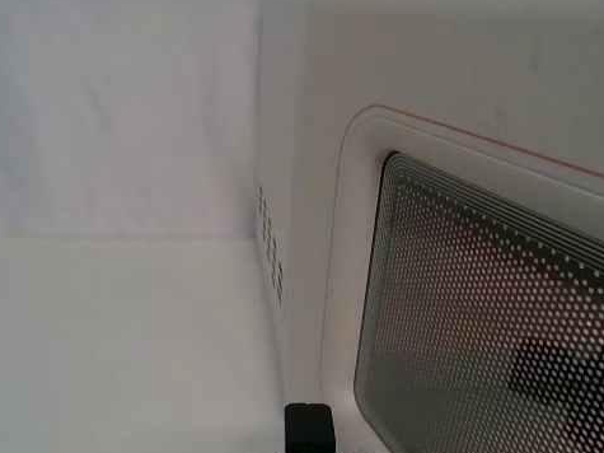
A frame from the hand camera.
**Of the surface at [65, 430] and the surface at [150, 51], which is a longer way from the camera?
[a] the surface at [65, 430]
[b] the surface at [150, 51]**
[b]

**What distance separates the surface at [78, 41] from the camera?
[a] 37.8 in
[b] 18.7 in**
[b]

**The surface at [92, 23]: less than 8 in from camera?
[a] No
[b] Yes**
[a]

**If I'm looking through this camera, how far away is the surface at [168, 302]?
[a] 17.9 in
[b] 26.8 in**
[a]

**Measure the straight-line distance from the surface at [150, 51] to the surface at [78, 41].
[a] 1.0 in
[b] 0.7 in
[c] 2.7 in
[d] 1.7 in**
[c]

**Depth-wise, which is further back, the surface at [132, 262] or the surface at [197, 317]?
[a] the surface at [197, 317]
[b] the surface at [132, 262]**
[b]

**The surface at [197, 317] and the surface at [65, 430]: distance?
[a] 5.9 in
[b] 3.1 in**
[a]

